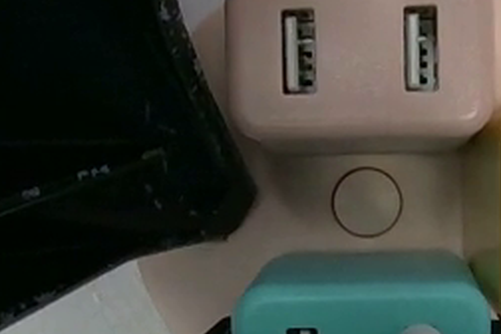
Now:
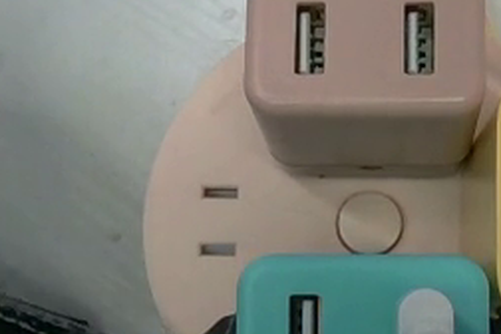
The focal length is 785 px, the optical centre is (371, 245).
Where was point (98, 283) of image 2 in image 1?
hidden
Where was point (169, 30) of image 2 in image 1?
out of view
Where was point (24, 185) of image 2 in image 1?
out of view
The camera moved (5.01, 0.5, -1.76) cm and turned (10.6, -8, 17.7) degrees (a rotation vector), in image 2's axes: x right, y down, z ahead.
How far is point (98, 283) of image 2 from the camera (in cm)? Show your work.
Same point in image 1: hidden, so can't triangulate
Depth ≈ 21.3 cm
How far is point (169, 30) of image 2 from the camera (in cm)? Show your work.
Same point in image 1: out of view, so can't triangulate
Depth ≈ 21.3 cm
